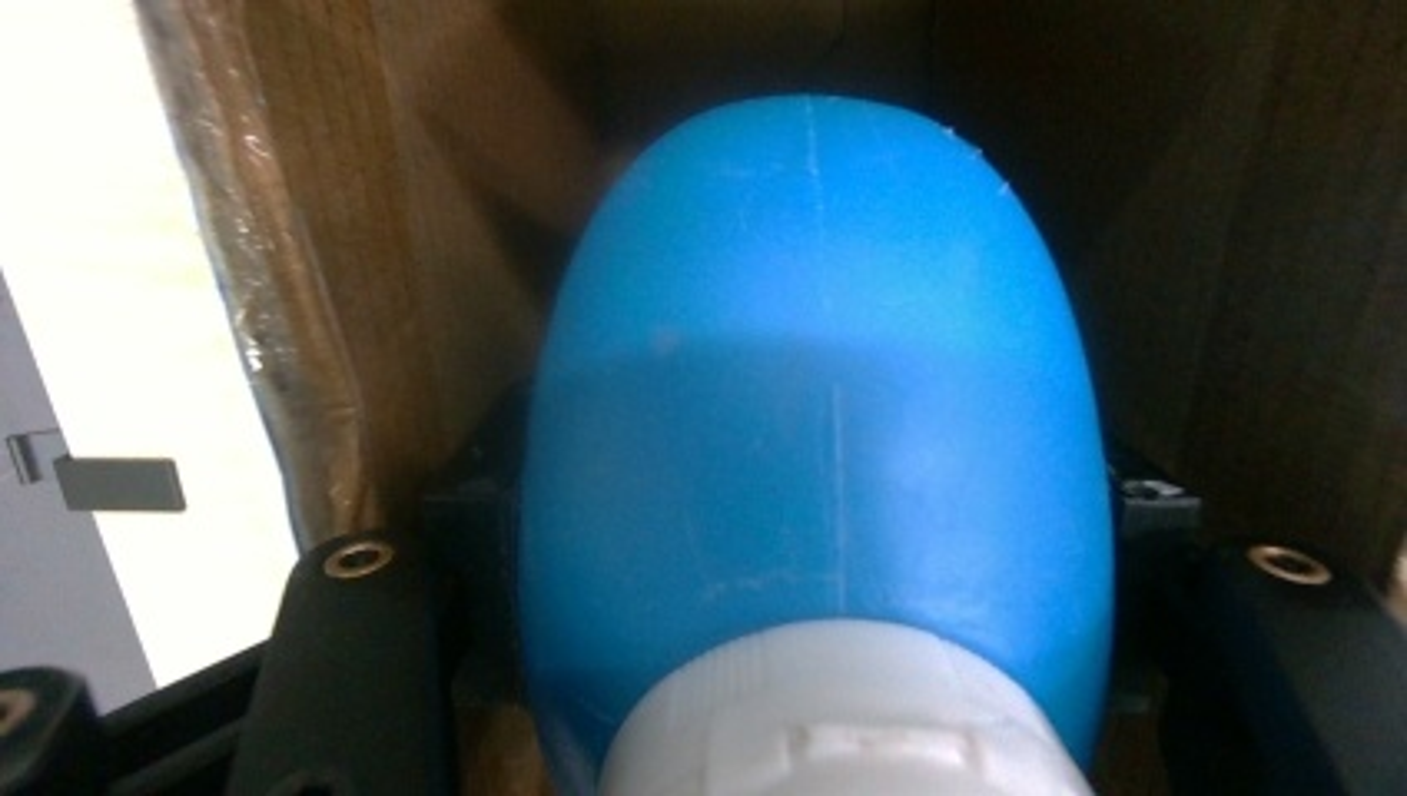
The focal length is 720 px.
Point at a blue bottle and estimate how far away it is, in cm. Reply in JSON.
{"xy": [814, 429], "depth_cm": 6.7}
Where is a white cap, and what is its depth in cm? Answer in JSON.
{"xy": [841, 704], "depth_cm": 5.4}
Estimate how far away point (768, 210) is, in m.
0.07
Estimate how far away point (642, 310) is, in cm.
7.4
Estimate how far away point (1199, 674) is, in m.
0.07
